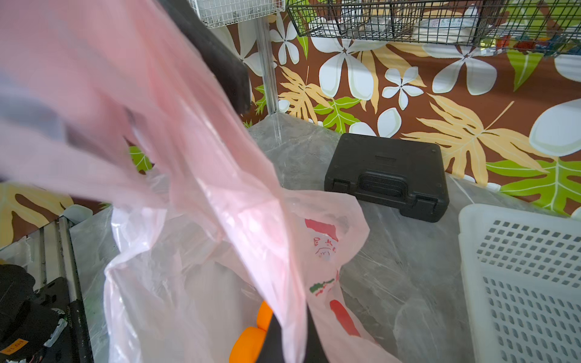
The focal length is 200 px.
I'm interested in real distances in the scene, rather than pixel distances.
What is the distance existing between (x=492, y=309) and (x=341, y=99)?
557 millimetres

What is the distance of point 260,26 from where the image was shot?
686 millimetres

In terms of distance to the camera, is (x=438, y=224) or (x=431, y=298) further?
(x=438, y=224)

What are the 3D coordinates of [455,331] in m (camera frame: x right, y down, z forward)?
(0.233, 0.198, 0.285)

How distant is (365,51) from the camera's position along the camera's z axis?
522mm

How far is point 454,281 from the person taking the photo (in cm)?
33.0

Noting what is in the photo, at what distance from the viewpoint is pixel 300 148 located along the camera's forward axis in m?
0.637

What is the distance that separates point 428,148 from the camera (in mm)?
471

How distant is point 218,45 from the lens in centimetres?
6.9

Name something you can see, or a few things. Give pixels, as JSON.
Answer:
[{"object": "pink bag", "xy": [201, 176]}]

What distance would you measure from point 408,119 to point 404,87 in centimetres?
7.8

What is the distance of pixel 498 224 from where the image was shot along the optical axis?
0.297 m

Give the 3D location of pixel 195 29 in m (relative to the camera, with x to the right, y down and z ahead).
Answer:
(-0.032, -0.047, 0.068)

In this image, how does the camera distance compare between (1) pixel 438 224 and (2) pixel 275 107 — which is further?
(2) pixel 275 107

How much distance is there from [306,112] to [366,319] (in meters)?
0.646

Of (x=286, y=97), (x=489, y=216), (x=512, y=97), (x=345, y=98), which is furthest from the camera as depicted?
(x=286, y=97)

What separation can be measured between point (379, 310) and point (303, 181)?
302 mm

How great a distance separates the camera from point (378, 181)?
0.435 metres
